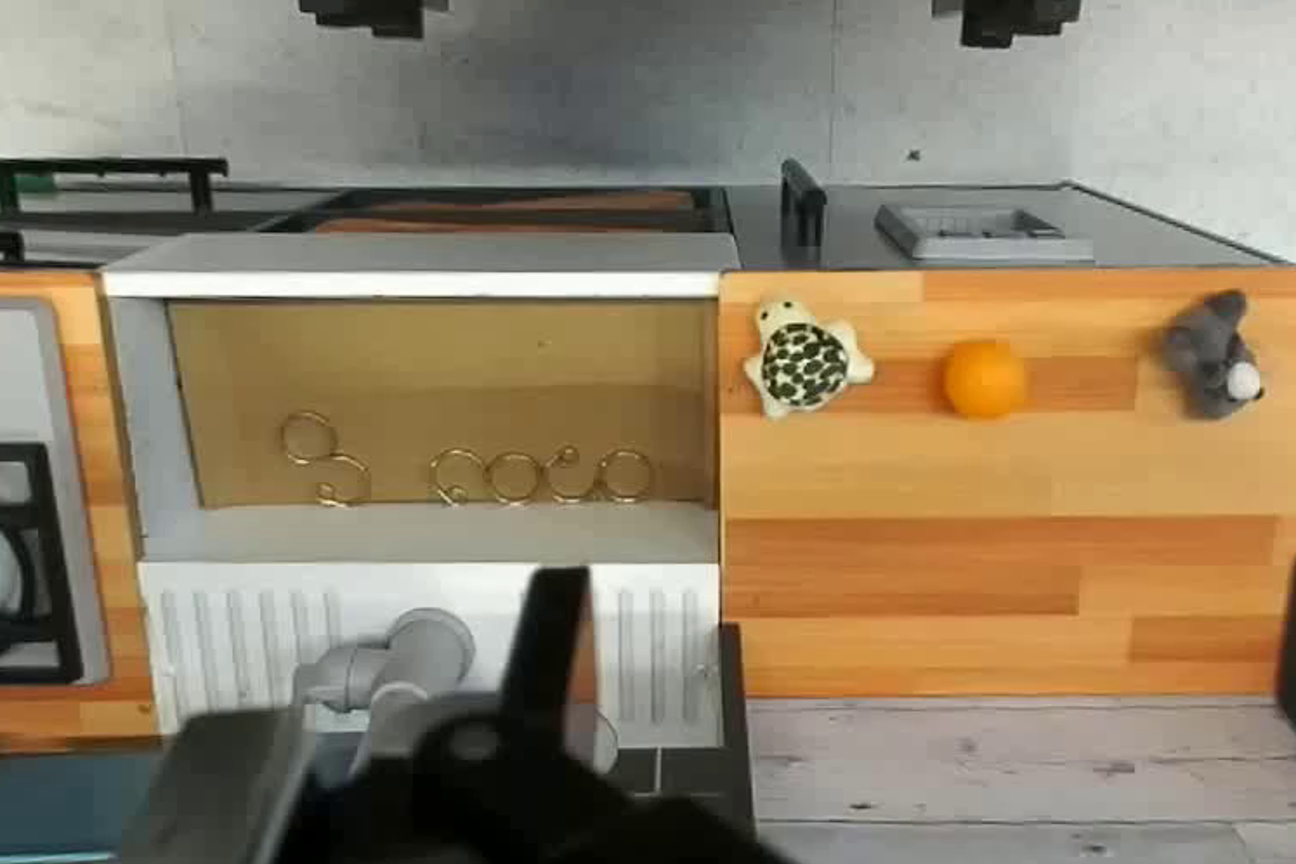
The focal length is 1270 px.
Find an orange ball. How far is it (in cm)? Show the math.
Pixel: (982, 375)
Opposite edges: (942, 379), (1027, 379)
Size in pixels = 1027 - 942 = 85 px
Actual size ≈ 4.4 cm
Depth = focal length · actual size / size in pixels = 1270 · 4.4 / 85 = 65.7 cm
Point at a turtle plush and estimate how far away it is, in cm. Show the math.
Pixel: (812, 361)
Opposite edges: (774, 299), (825, 402)
Size in pixels = √((825 - 774)² + (402 - 299)²) = 115 px
Actual size ≈ 6.1 cm
Depth = focal length · actual size / size in pixels = 1270 · 6.1 / 115 = 67.4 cm
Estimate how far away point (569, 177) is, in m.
1.233
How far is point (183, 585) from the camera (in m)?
0.728
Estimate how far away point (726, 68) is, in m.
1.194
